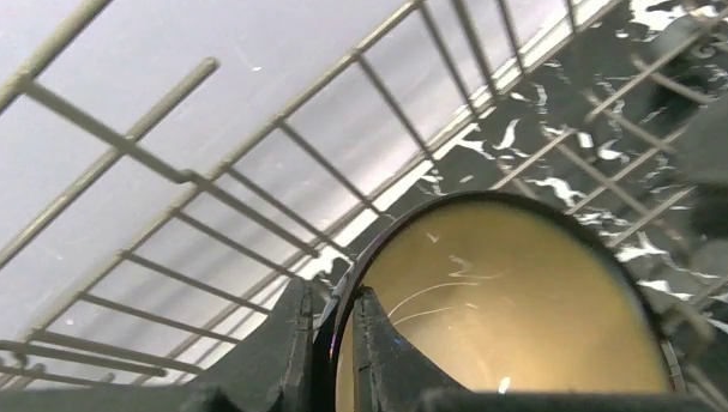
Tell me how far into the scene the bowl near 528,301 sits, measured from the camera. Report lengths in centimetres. About 17.7 cm
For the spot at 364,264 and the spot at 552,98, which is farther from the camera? The spot at 552,98
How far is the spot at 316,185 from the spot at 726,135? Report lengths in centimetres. About 28.3 cm
